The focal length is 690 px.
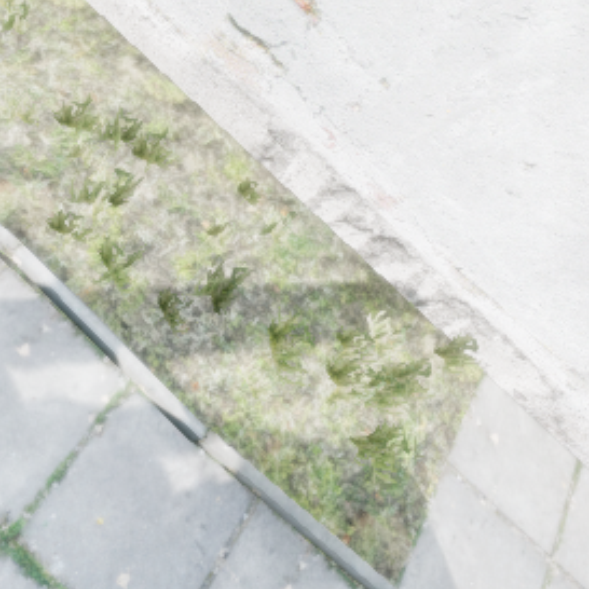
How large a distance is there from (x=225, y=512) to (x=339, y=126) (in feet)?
7.80

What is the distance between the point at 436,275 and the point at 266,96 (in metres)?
1.72

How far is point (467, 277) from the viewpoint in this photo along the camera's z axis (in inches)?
189

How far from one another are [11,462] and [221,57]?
2.70 metres

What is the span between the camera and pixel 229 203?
15.7ft

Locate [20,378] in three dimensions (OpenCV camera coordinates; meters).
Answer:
(-1.50, 0.43, 3.85)

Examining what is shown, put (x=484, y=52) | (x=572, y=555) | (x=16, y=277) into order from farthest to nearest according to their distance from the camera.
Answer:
(x=572, y=555)
(x=16, y=277)
(x=484, y=52)

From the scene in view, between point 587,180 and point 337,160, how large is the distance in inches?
61.0

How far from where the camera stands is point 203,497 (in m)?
4.21

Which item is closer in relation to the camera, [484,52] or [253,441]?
[484,52]

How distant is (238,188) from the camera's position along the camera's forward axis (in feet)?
15.9

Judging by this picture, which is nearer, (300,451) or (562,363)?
(300,451)

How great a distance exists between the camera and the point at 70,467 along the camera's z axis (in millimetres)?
3886

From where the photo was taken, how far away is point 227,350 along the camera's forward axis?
451cm

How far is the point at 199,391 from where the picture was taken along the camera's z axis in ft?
14.3

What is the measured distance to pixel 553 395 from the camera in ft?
17.4

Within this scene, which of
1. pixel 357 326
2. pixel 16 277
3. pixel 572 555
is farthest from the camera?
pixel 572 555

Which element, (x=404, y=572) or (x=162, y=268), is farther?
(x=404, y=572)

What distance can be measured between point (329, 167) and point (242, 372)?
1459mm

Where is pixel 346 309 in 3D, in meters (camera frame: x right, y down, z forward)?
(0.35, 0.06, 5.04)

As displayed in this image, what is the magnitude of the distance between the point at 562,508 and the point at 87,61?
462 centimetres

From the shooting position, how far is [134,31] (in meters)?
4.63

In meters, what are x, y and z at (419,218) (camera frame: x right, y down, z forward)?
(0.82, -0.53, 4.62)
